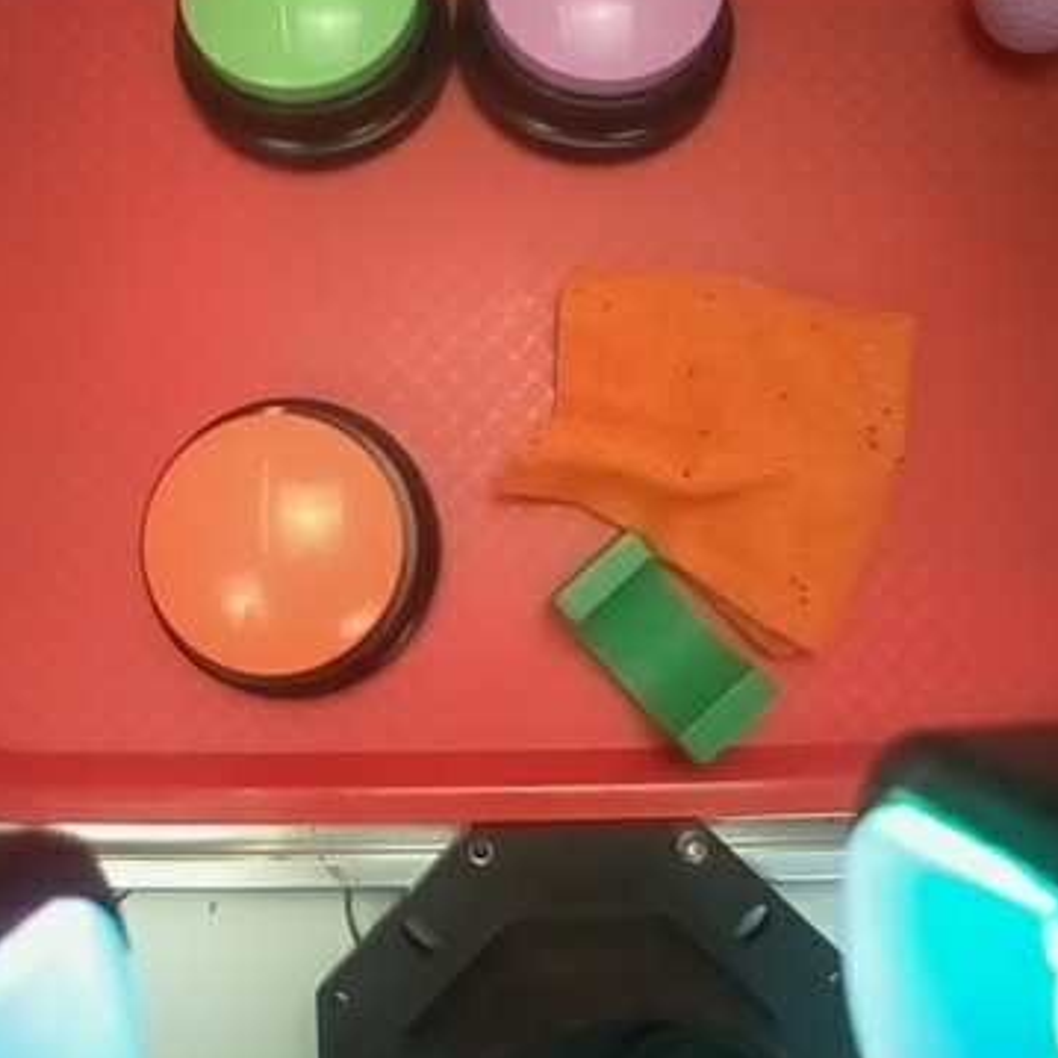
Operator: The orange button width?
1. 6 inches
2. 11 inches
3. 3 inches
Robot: 3.
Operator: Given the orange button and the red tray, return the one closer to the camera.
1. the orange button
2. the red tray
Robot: 1.
